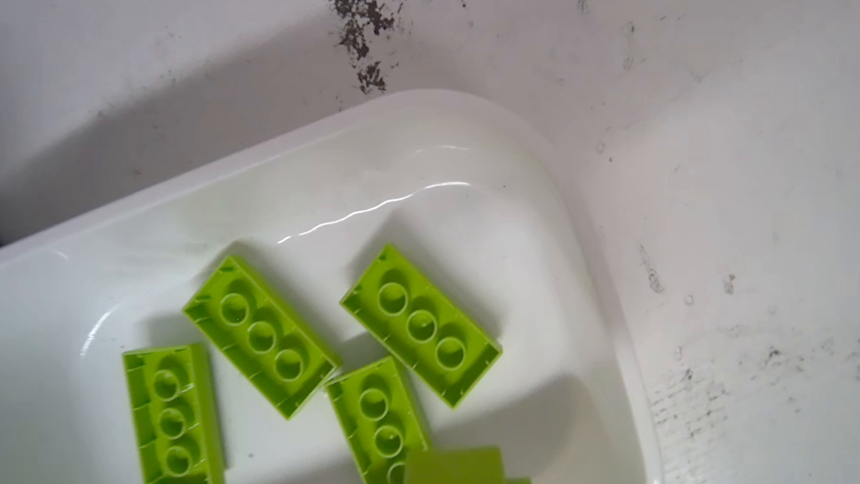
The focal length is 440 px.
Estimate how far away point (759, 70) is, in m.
0.183
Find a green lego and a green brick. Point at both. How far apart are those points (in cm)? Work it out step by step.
Green lego: at (397, 305), depth ≈ 18.7 cm
Green brick: at (240, 313), depth ≈ 19.1 cm
Difference across the image ≈ 6.9 cm
Depth difference = 19.1 - 18.7 = 0.4 cm
Straight-line distance = √(difference across the image² + depth difference²) = √(6.9² + 0.4²) = 6.9 cm
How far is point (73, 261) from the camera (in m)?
0.153
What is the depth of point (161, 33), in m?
0.197
